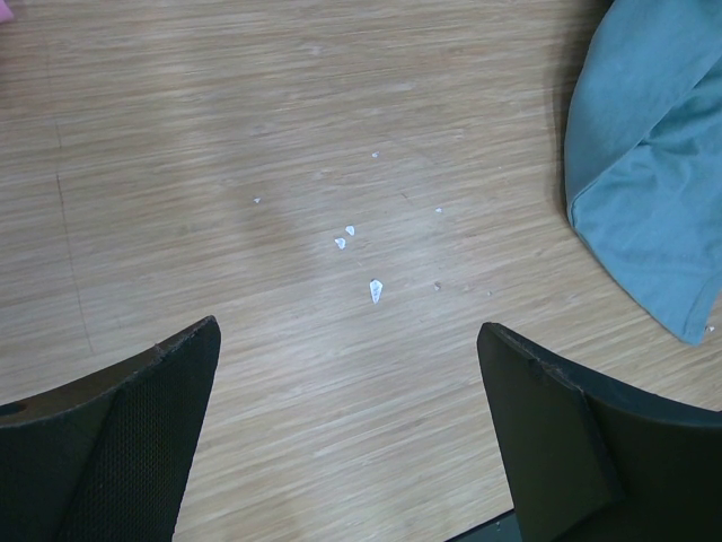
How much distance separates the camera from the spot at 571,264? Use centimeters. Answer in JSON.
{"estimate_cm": 35.5}

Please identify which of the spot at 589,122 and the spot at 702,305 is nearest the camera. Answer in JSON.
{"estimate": "spot at 589,122"}

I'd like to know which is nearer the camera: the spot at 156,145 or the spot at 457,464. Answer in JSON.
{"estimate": "spot at 156,145"}

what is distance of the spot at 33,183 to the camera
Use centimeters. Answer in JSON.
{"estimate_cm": 23.2}

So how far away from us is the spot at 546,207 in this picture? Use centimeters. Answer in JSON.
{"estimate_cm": 33.9}

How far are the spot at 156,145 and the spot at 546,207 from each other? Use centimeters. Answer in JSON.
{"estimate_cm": 27.4}

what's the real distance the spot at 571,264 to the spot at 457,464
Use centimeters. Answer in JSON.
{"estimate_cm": 18.4}

